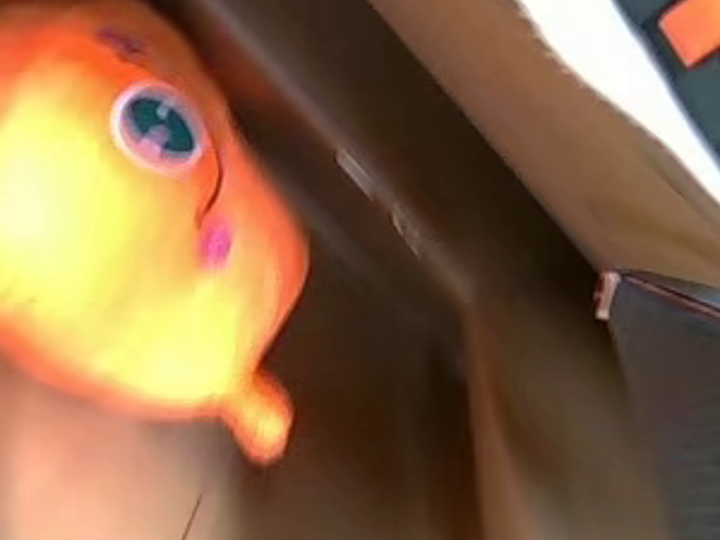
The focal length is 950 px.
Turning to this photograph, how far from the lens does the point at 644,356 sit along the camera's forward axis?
0.327 feet

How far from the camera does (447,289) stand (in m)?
0.264

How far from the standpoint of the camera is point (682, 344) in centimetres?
9.2

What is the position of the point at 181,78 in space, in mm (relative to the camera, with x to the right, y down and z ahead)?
(-38, -41, 200)

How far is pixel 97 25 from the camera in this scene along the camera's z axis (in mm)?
187

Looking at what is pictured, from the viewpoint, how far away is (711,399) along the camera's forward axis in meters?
0.086

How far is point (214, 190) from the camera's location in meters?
0.193

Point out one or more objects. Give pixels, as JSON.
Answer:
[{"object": "orange plush toy", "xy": [97, 253]}]

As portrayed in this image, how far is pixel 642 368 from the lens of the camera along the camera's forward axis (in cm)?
10.0

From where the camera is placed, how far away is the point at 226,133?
20.8 centimetres
